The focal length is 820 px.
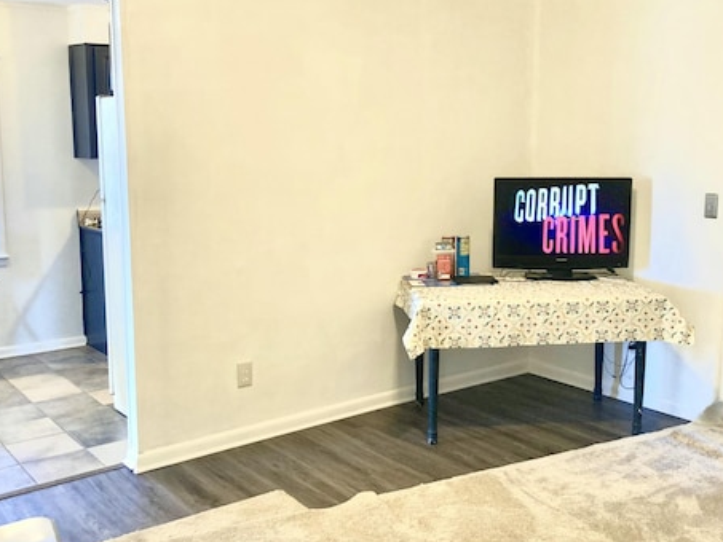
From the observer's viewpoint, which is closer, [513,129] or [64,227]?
[513,129]

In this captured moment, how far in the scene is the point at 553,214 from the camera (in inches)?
170

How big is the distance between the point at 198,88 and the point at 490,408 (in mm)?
2252

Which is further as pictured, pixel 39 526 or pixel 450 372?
pixel 450 372

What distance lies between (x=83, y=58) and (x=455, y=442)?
3585 millimetres

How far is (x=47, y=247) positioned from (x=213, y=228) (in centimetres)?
248

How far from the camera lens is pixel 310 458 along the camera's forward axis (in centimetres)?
376

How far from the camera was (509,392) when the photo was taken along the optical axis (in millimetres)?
4717

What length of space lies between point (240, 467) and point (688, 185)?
2.57 metres

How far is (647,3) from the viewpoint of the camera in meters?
4.16

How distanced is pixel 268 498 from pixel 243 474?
30cm

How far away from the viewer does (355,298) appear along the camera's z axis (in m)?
4.25

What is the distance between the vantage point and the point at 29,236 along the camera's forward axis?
5.64m

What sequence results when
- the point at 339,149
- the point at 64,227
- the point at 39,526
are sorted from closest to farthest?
the point at 39,526, the point at 339,149, the point at 64,227

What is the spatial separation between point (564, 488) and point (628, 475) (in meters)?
0.32

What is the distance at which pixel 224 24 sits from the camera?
364cm

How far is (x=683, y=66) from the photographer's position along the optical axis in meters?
4.04

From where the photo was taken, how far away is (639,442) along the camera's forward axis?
12.6 feet

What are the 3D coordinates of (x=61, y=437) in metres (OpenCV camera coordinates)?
(-1.47, 0.82, 4.08)

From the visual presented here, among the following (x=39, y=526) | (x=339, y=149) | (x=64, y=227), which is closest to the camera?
(x=39, y=526)

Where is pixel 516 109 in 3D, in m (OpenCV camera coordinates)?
(0.91, -0.95, 4.75)

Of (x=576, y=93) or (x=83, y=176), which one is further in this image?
(x=83, y=176)

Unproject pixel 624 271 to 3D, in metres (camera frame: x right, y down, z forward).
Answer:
(1.45, 0.00, 4.46)
